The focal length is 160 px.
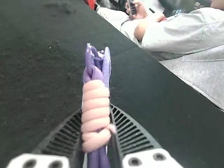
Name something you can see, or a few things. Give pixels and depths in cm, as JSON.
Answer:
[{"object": "purple pouch", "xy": [96, 64], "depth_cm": 13.0}]

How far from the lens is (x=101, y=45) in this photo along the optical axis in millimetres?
425

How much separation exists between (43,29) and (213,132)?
466mm

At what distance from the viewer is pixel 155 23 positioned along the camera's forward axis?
0.576 metres

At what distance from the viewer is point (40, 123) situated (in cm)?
25.9

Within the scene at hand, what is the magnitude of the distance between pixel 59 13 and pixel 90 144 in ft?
1.499

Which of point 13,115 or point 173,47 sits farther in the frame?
point 173,47

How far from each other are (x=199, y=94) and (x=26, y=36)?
450 mm

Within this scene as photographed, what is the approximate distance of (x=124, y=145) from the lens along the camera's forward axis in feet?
0.291

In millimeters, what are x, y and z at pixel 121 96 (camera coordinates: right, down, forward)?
(25, 31, 339)

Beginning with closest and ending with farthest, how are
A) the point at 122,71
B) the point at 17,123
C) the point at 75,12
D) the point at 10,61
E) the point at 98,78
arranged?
the point at 98,78, the point at 17,123, the point at 10,61, the point at 122,71, the point at 75,12

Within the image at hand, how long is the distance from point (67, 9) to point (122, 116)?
1.551ft

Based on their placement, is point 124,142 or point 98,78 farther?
point 98,78

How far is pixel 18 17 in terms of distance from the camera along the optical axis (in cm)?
40.3

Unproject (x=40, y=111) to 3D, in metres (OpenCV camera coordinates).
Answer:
(-0.118, 0.050, 0.271)

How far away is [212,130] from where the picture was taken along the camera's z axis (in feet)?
1.158

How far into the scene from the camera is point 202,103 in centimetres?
39.7

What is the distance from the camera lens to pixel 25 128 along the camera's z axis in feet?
0.812
